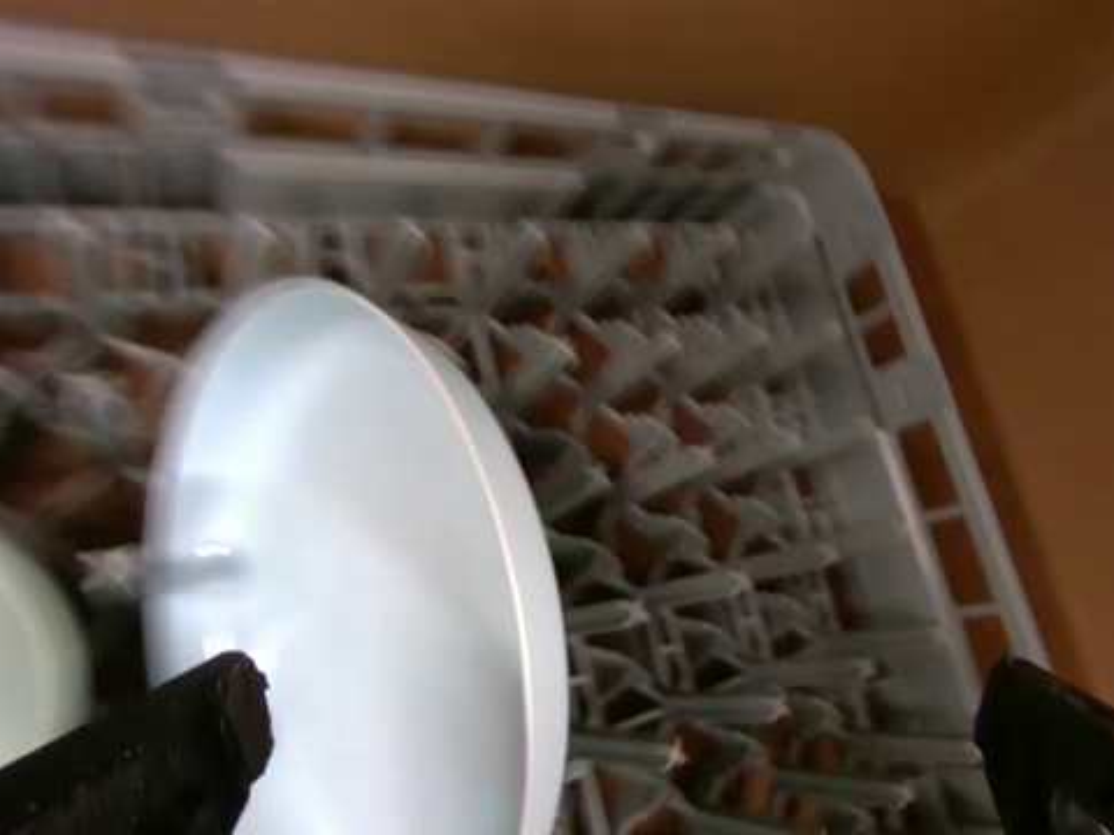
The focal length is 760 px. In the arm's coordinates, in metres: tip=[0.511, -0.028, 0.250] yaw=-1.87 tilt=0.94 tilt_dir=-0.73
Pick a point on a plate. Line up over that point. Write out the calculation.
Plate: at (346, 541)
Where the gripper would land: (372, 709)
Offset right in the picture ≈ -0.013 m
Offset up in the picture ≈ 0.046 m
Picture right, in the arm's axes = (cos(yaw), sin(yaw)) = (cos(-1.87), sin(-1.87)) = (-0.295, -0.956)
Picture up, in the arm's axes = (-sin(yaw), cos(yaw)) = (0.956, -0.295)
Move = offset right * picture right + offset up * picture up = -0.013 * (-0.295, -0.956) + 0.046 * (0.956, -0.295) = (0.048, -0.001) m
Goal = tip + move = (0.511, -0.028) + (0.048, -0.001) = (0.559, -0.029) m
Distance to move = sqrt(0.048^2 + (-0.001)^2) = 0.048 m
Already lined up (within 0.02 m)? 0.048 >= 0.02, so no
